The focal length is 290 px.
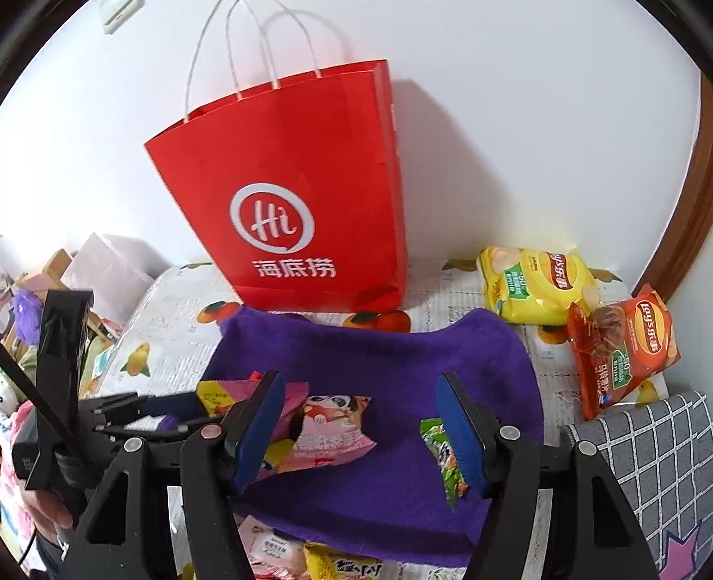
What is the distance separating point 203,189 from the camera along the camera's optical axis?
0.232 metres

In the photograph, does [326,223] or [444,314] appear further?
[444,314]

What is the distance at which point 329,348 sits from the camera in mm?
307

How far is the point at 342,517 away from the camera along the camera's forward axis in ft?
0.632

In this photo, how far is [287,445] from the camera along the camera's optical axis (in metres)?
0.204

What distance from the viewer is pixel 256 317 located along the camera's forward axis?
333 mm

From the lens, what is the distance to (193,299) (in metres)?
0.437

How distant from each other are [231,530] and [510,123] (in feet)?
1.215

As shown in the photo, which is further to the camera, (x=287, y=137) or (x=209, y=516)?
(x=287, y=137)

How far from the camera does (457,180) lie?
31.5cm

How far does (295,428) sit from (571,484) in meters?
0.206

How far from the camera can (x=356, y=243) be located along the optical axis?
263 mm

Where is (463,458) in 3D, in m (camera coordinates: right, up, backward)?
(0.034, -0.054, -0.075)

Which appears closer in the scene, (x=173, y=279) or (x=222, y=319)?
(x=222, y=319)

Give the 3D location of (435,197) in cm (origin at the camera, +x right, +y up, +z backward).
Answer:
(10.0, 11.8, -33.9)

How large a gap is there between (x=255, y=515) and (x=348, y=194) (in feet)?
0.933

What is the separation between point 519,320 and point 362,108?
0.884 feet
